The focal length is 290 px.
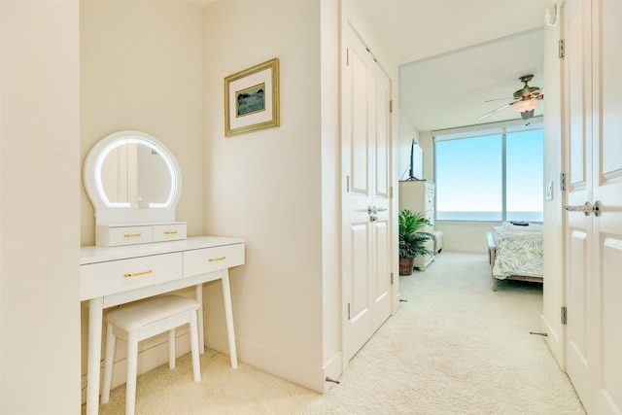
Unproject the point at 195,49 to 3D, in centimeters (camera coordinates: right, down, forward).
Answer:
(-81, -112, 203)

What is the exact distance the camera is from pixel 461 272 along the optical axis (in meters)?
4.16

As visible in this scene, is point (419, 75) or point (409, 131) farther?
point (409, 131)

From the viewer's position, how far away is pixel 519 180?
5.68 meters

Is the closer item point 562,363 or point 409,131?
point 562,363

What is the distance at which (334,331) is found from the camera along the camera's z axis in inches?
64.8

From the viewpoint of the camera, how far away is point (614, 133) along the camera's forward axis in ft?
3.45

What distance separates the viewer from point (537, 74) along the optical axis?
3.63 m

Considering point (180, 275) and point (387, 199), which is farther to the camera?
point (387, 199)

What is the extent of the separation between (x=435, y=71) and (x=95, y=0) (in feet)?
11.3

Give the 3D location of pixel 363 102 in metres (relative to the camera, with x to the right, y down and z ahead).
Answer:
(0.38, -0.75, 2.06)

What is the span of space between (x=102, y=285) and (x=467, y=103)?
532cm

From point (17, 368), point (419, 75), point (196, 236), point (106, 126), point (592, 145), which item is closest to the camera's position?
point (17, 368)

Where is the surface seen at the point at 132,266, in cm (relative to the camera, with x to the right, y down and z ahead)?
(-77, 26, 124)

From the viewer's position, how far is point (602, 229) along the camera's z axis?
3.80ft

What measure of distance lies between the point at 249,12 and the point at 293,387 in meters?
2.23

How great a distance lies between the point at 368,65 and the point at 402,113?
10.9 feet

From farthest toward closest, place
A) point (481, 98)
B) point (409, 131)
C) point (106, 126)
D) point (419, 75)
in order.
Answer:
point (409, 131) → point (481, 98) → point (419, 75) → point (106, 126)

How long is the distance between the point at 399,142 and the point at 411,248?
1966mm

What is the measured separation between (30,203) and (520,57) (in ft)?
14.2

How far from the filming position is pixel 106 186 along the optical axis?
157 cm

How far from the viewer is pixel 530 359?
1801mm

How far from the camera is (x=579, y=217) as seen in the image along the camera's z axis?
143 cm
